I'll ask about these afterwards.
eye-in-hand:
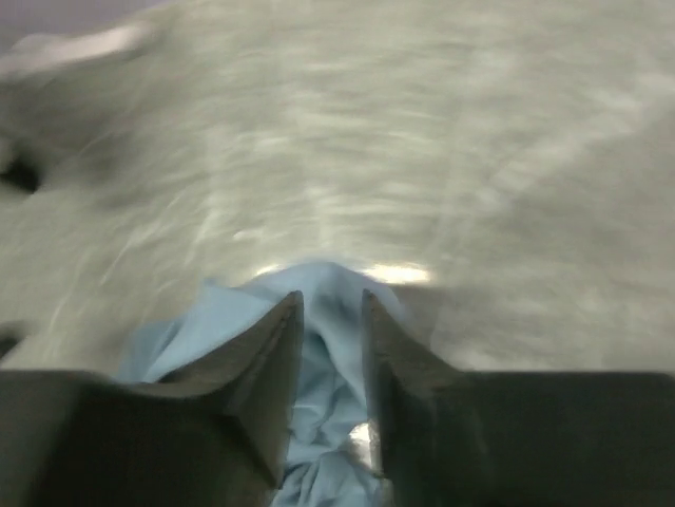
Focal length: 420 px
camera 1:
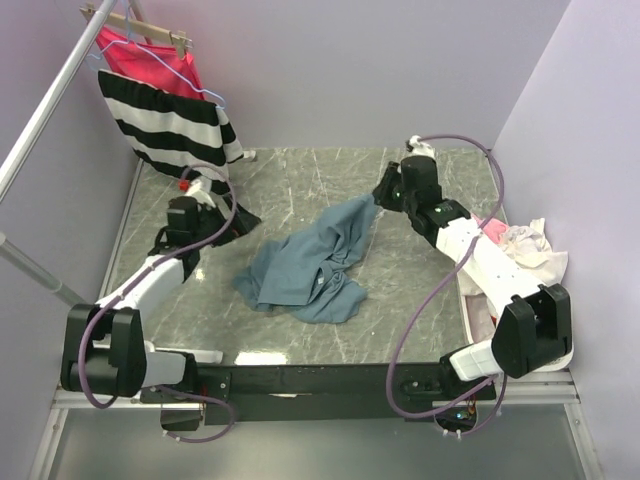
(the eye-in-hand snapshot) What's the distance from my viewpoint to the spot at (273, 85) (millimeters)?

417 mm

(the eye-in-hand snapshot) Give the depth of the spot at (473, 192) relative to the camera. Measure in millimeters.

332 mm

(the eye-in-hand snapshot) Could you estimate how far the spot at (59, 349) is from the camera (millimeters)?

487 mm

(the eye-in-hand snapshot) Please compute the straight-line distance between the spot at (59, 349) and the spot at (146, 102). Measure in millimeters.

310 mm

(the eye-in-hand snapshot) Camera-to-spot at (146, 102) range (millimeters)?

482 mm

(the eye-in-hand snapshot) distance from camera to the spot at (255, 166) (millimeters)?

414 mm

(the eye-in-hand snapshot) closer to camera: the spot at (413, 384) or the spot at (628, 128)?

The spot at (413, 384)

